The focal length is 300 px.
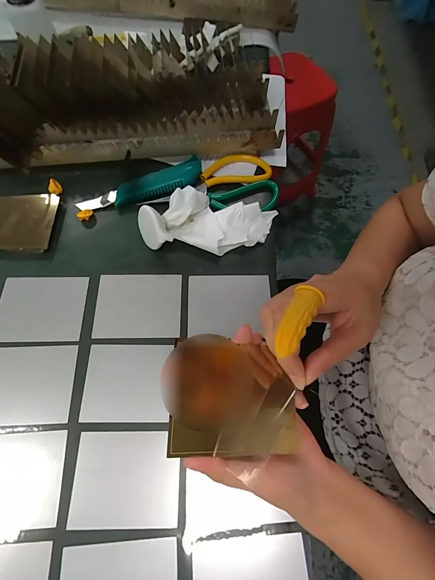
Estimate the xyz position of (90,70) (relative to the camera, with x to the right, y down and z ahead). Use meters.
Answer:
(-0.171, -0.298, 0.403)

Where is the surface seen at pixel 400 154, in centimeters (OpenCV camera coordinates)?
(87.4, -64.7, 141.8)

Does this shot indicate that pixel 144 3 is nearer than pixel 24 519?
No

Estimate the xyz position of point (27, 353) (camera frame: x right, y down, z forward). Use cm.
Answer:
(-21.0, 7.0, 32.9)

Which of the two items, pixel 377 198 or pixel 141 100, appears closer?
pixel 141 100

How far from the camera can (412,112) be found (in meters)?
1.42

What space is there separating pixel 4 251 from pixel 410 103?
1.78 m

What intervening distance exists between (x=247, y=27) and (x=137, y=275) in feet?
1.65

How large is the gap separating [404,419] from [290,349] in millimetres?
145

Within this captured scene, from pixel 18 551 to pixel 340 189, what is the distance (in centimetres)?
147.3

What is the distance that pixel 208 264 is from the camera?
377mm

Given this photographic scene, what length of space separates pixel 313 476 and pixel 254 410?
0.07 metres

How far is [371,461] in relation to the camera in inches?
14.18

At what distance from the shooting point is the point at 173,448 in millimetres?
204

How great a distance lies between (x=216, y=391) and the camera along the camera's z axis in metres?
0.23

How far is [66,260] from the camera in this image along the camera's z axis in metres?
0.37

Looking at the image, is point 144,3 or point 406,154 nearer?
point 144,3

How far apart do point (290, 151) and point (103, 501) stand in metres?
1.40

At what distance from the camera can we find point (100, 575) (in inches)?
13.74

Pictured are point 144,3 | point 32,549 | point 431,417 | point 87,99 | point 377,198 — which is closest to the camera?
point 431,417

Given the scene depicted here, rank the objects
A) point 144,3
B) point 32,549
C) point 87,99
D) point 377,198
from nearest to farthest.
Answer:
point 32,549, point 87,99, point 144,3, point 377,198

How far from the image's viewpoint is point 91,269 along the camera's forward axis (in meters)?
0.37

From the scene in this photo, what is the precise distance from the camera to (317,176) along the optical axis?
1309 millimetres
